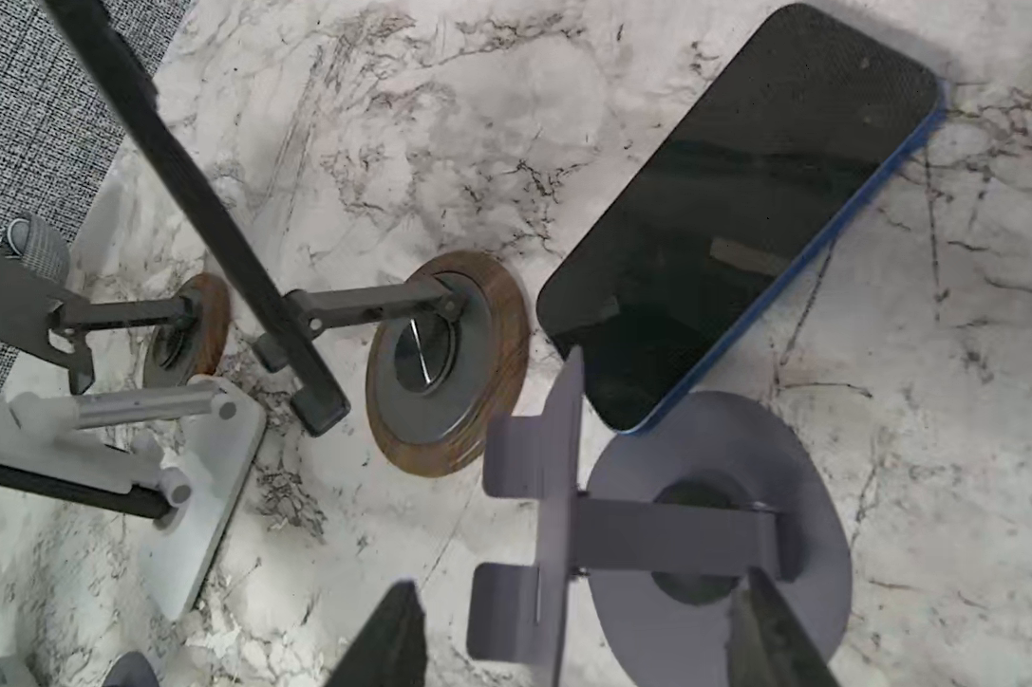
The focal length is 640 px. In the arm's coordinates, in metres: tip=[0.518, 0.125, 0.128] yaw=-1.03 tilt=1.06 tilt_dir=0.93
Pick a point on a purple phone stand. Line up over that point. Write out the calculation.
Purple phone stand: at (712, 547)
Going straight down, the gripper lands at: (771, 607)
Error right in the picture ≈ -0.005 m
Error up in the picture ≈ 0.013 m
Picture right, in the arm's axes = (cos(yaw), sin(yaw)) = (cos(-1.03), sin(-1.03)) = (0.515, -0.857)
Picture up, in the arm's axes = (-sin(yaw), cos(yaw)) = (0.857, 0.515)
Move = error right * picture right + error up * picture up = -0.005 * (0.515, -0.857) + 0.013 * (0.857, 0.515) = (0.009, 0.011) m
Goal = tip + move = (0.518, 0.125) + (0.009, 0.011) = (0.527, 0.136) m
Length of the move = sqrt(0.009^2 + 0.011^2) = 0.014 m
Lined up to begin with (within 0.02 m)? 0.014 < 0.02, so yes
